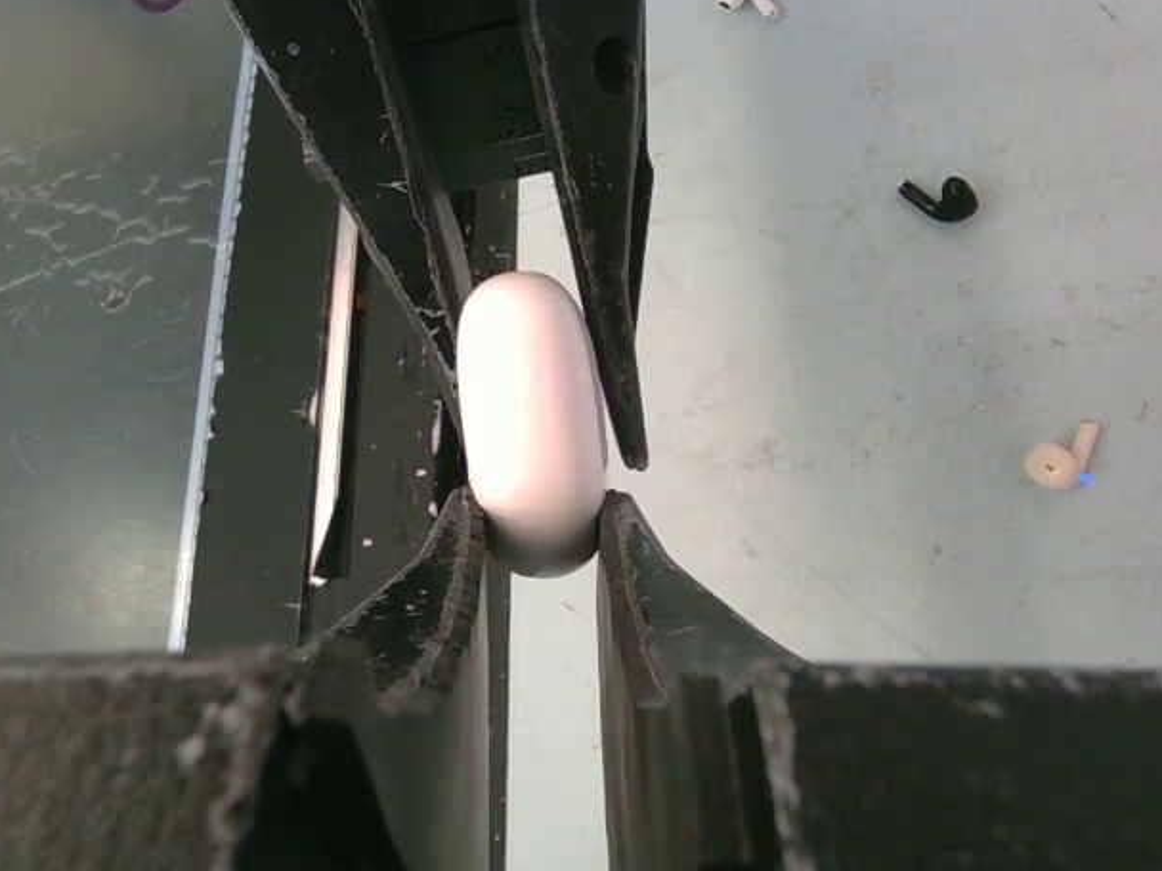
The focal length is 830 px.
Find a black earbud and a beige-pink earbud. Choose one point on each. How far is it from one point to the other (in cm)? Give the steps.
Black earbud: pixel (952, 207), depth ≈ 33.0 cm
Beige-pink earbud: pixel (1054, 465), depth ≈ 29.2 cm
Gap across the image ≈ 10.3 cm
Depth gap = 33.0 - 29.2 = 3.8 cm
Total distance = √(gap across the image² + depth gap²) = √(10.3² + 3.8²) = 11.0 cm
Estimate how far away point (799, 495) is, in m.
0.323
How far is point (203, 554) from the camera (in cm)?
38.0
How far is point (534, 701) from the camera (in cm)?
32.9
